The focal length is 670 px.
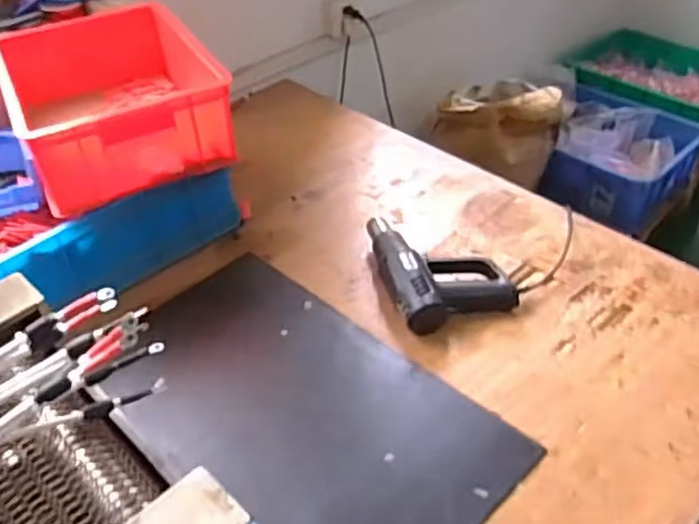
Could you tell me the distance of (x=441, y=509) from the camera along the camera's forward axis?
774 mm

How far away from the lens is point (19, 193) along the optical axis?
3.263ft

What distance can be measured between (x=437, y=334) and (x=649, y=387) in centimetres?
28.6

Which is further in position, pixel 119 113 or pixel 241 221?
pixel 241 221

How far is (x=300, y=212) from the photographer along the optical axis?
121.7cm

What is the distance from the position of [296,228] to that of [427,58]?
1475 mm

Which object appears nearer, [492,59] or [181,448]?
[181,448]

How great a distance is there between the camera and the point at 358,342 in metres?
0.99

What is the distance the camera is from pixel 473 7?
2348 millimetres

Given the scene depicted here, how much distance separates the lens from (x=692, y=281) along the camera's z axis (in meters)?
1.05

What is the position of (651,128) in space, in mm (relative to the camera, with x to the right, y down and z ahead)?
(936, -415, 2111)

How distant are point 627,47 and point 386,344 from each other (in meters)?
1.97

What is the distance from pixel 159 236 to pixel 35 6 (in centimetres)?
50.5

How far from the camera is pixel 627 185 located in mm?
1938

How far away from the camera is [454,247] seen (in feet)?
3.72

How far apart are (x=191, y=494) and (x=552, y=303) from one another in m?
0.66

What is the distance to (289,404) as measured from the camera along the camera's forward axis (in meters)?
0.93

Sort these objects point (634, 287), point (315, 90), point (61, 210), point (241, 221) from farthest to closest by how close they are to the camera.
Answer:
point (315, 90), point (241, 221), point (634, 287), point (61, 210)

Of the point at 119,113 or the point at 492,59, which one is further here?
the point at 492,59

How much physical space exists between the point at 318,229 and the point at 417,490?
0.52 metres

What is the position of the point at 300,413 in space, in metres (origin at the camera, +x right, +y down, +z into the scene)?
(-0.067, 0.206, 0.914)

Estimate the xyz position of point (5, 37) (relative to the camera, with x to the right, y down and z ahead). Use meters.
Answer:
(-0.573, -0.373, 1.093)

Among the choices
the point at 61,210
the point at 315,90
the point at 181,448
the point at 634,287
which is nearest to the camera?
the point at 181,448
